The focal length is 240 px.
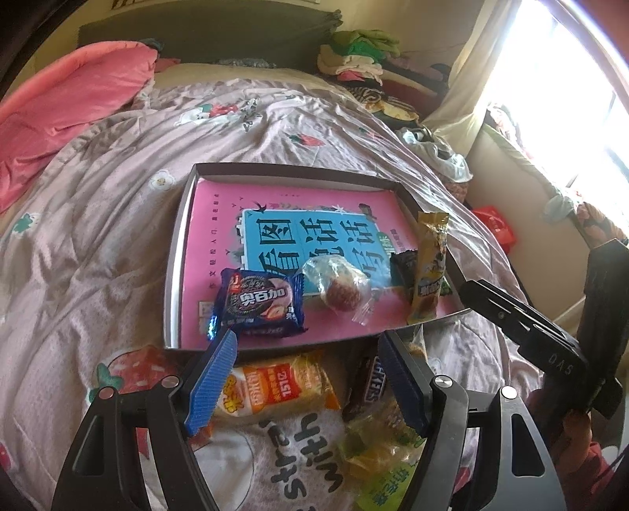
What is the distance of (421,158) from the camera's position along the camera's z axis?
1191mm

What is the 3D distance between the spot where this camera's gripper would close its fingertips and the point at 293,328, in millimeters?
43

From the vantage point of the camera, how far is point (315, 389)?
0.152 metres

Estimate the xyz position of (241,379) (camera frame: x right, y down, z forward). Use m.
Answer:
(-0.044, 0.071, 0.140)

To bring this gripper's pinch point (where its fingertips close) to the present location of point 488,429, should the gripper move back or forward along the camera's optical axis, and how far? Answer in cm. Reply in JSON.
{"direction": "back", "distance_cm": 7.9}

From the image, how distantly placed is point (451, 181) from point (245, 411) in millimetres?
1452

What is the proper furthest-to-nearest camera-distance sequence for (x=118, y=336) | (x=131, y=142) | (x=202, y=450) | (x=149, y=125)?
(x=149, y=125), (x=131, y=142), (x=118, y=336), (x=202, y=450)

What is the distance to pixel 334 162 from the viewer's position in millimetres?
414

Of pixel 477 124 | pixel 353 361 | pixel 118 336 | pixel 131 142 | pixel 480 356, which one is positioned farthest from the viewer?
pixel 477 124

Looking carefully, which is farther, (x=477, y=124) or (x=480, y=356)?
(x=477, y=124)

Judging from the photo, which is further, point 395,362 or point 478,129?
point 478,129

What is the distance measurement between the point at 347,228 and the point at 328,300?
0.121 m

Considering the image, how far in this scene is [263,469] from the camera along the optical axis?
123mm

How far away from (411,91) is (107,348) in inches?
77.20

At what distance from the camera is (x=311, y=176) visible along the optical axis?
1.038ft

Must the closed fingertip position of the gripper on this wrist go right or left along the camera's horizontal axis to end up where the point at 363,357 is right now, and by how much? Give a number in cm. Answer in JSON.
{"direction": "right", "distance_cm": 4.2}

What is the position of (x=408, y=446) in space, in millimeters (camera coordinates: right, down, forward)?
(72, 130, 133)

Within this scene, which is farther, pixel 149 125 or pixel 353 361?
pixel 149 125

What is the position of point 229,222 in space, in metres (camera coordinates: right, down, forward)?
(-0.086, -0.050, 0.248)

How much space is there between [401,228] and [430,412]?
0.289 meters

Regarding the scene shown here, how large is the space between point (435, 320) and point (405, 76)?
1843 millimetres

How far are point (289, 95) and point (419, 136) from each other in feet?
3.665

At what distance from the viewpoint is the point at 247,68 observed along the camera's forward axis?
108.6 centimetres

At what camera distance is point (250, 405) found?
13.3 centimetres

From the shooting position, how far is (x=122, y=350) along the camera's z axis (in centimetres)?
13.5

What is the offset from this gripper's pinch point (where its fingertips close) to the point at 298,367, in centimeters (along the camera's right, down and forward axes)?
(-0.7, 3.3, 2.8)

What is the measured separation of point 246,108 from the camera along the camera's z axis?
47.7 centimetres
